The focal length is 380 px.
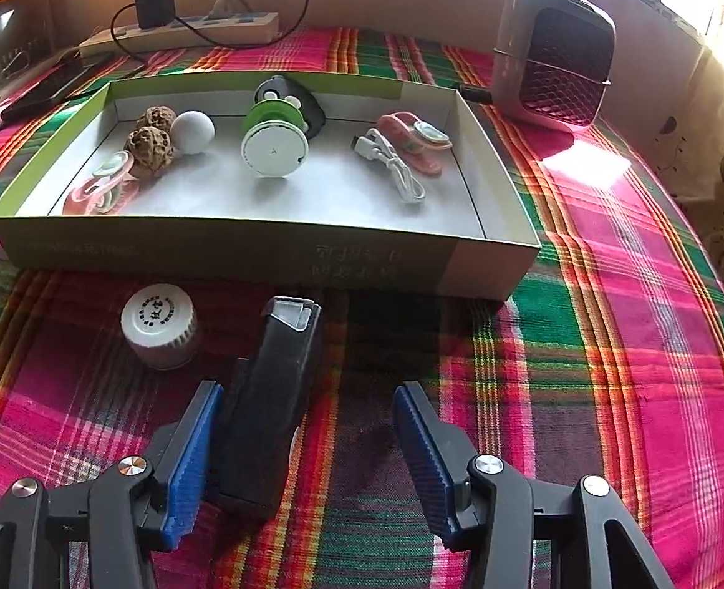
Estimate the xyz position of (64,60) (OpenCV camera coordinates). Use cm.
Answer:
(-39.9, -33.4, 33.8)

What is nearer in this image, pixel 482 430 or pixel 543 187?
pixel 482 430

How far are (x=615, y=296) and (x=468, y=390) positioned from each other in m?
0.119

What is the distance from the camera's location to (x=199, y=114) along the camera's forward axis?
0.187 metres

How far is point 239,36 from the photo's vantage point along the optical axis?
0.341 m

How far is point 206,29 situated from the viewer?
12.96 inches

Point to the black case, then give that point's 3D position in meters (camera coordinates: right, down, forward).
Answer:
[271,405], at (-0.024, 0.031, 0.100)

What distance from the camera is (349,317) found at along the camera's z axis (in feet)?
0.492

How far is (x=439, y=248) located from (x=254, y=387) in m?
0.080

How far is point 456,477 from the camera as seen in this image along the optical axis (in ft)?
0.248

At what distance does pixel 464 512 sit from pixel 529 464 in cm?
6.9

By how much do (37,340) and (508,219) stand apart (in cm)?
21.4

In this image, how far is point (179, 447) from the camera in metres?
0.077

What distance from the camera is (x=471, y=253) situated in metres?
0.140

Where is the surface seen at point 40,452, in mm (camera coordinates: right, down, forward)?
(-112, 58, 92)

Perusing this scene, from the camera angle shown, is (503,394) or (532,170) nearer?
(503,394)

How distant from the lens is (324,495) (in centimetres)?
10.9

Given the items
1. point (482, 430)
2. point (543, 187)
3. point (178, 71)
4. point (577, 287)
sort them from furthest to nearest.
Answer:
point (178, 71)
point (543, 187)
point (577, 287)
point (482, 430)
